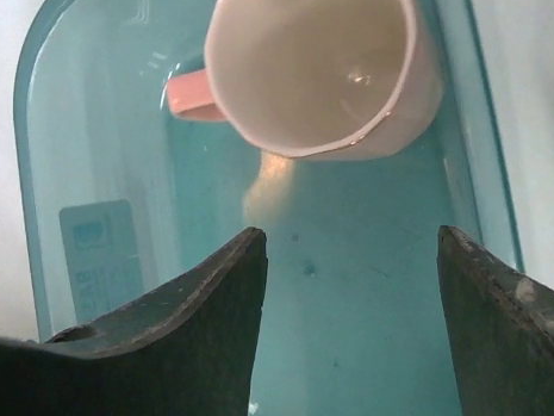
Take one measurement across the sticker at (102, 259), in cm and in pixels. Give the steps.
Physical size: about 4.3 cm
Opposite edges: (67, 266), (137, 254)
Apparent size = sqrt((137 - 67)^2 + (266 - 254)^2) = 71 px
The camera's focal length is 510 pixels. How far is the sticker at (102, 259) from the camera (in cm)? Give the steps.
Distance = focal length * physical size / apparent size = 510 * 4.3 / 71 = 30.9 cm
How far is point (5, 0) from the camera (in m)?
0.41
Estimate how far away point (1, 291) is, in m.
0.41
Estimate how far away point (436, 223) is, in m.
0.29
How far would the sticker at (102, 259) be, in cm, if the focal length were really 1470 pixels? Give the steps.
Distance = focal length * physical size / apparent size = 1470 * 4.3 / 71 = 89.0 cm
